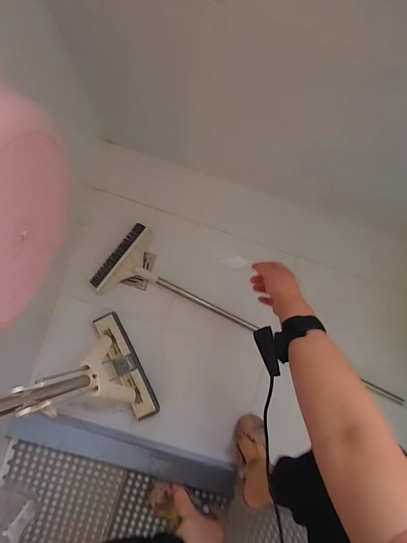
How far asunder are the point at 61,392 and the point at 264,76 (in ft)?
2.613

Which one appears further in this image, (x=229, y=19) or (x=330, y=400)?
(x=229, y=19)

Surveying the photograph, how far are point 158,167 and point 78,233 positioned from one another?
0.929ft

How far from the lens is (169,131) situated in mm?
862

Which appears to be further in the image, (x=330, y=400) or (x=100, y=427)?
(x=100, y=427)

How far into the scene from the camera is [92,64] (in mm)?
791

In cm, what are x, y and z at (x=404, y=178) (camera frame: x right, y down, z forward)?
(53.4, -23.9, 85.9)

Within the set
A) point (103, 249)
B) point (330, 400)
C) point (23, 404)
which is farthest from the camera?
point (103, 249)

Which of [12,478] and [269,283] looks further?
[12,478]

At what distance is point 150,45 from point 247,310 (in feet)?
2.355

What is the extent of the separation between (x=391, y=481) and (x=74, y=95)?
939mm

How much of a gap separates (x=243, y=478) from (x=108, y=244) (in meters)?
0.720

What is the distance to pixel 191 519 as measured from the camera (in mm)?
707

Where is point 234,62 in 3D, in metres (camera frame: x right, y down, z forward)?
(0.074, -0.474, 0.785)

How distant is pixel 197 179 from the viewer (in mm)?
880

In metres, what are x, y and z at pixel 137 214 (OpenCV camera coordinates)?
(-0.185, -0.154, 0.920)

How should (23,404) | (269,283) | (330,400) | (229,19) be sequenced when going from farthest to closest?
(229,19) > (269,283) > (23,404) > (330,400)

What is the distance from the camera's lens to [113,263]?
33.49 inches

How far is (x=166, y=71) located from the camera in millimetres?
815

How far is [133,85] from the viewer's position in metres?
0.828

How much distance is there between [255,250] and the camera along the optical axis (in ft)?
3.097

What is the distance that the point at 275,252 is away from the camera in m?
0.926

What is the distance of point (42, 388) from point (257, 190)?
69.7 cm
